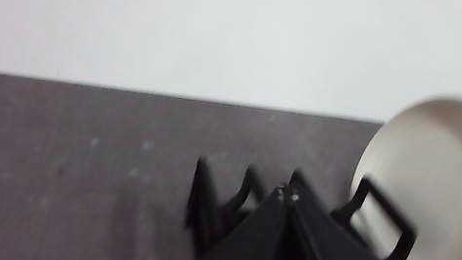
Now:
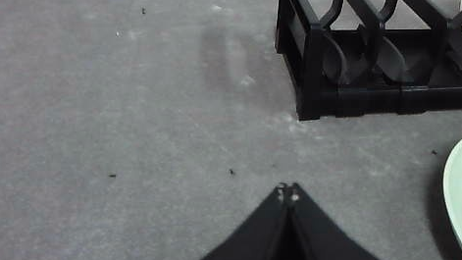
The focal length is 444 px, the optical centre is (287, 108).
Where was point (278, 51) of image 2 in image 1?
[186, 228]
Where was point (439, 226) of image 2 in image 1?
out of view
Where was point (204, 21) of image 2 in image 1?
[120, 187]
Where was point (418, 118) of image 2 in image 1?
out of view
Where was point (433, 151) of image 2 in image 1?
out of view
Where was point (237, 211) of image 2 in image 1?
out of view
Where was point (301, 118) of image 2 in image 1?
out of view
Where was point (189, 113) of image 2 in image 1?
out of view
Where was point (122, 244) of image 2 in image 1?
out of view
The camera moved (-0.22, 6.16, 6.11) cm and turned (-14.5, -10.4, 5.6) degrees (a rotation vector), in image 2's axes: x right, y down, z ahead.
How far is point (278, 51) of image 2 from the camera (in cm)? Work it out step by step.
Match in image 1: (186, 228)
Lens distortion: small
Corrected for the turn = (186, 228) rotated by (14.5, 10.4, -5.6) degrees = (277, 116)
Parallax in y = 116 - 51 = 65 px
Pixels from centre = 116 - 108 = 8 px
Depth = (focal length * move down - pixels from centre * move ahead) / parallax = (444 * 6.16 - 8 * 6.11) / 65 = (2735.04 - 48.88) / 65 = 2686.16 / 65 = 41.3 cm
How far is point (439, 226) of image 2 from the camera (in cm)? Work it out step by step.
Match in image 1: out of view, so can't triangulate
Depth by eye ~ 26.6 cm
